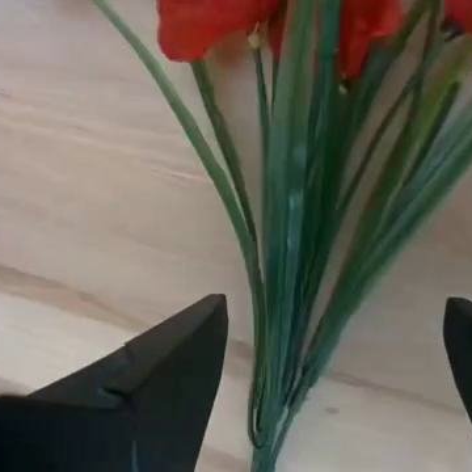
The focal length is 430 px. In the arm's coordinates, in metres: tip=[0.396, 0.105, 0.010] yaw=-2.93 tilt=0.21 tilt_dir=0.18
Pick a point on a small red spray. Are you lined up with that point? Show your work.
Small red spray: pixel (298, 197)
Where the gripper would land: (345, 290)
Offset right in the image ≈ -0.013 m
Offset up in the image ≈ 0.027 m
Image right, in the arm's axes = (cos(yaw), sin(yaw)) = (cos(-2.93), sin(-2.93)) = (-0.978, -0.210)
Image up, in the arm's axes = (-sin(yaw), cos(yaw)) = (0.210, -0.978)
Move = offset right × image right + offset up × image up = -0.013 × (-0.978, -0.210) + 0.027 × (0.210, -0.978) = (0.018, -0.024) m
Goal = tip + move = (0.396, 0.105) + (0.018, -0.024) = (0.414, 0.081) m
Length of the move = √(0.018² + (-0.024)²) = 0.030 m
Lined up (within 0.02 m)? 0.030 ≥ 0.02, so no
